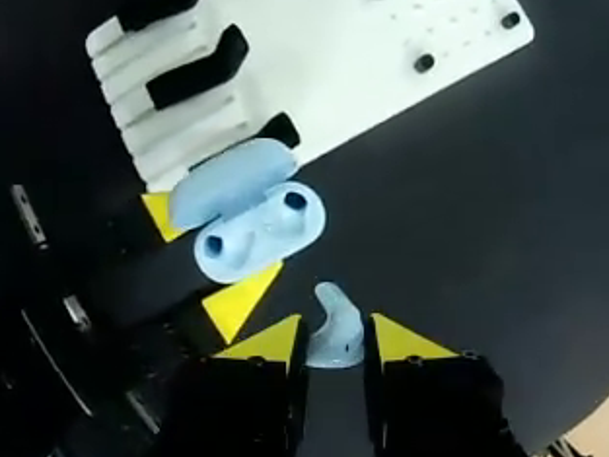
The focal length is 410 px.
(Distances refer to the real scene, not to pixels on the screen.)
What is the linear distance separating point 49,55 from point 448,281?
0.338 metres

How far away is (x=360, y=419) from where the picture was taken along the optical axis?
28.4 centimetres

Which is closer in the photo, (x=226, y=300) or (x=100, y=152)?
(x=226, y=300)

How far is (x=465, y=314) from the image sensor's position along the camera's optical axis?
0.277 meters

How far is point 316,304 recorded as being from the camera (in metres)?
0.272

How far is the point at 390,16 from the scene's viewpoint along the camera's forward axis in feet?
0.804

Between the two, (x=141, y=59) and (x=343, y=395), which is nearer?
(x=141, y=59)

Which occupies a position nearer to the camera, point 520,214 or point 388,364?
point 388,364

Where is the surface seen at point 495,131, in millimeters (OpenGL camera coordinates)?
(132, 66, -260)

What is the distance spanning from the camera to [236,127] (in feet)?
0.829

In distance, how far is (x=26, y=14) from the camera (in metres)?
0.245

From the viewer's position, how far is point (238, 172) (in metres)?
0.134

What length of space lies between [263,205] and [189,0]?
172 mm

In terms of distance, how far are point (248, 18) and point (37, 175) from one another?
0.192m

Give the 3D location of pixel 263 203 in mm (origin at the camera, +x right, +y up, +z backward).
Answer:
(-14, 9, -145)

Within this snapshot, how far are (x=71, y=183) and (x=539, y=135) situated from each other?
1.120ft

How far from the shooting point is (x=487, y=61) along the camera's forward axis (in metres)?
0.249
